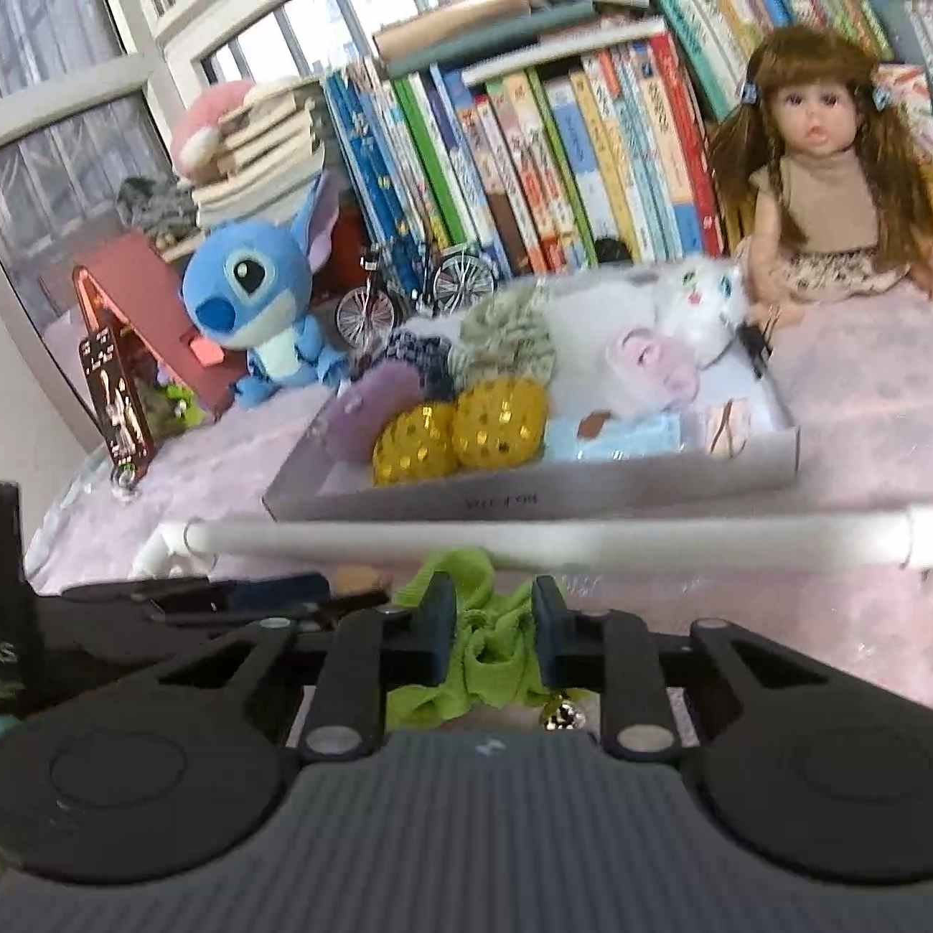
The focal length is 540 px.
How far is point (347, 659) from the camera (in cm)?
7.7
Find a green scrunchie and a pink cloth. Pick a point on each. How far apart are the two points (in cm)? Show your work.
Green scrunchie: pixel (504, 338), depth ≈ 35.0 cm
Pink cloth: pixel (902, 419), depth ≈ 23.6 cm
Difference in the image plane ≈ 23.0 cm
Depth difference = 35.0 − 23.6 = 11.4 cm
Straight-line distance = √(difference in the image plane² + depth difference²) = √(23.0² + 11.4²) = 25.7 cm
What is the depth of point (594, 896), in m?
0.033
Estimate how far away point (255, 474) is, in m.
0.416
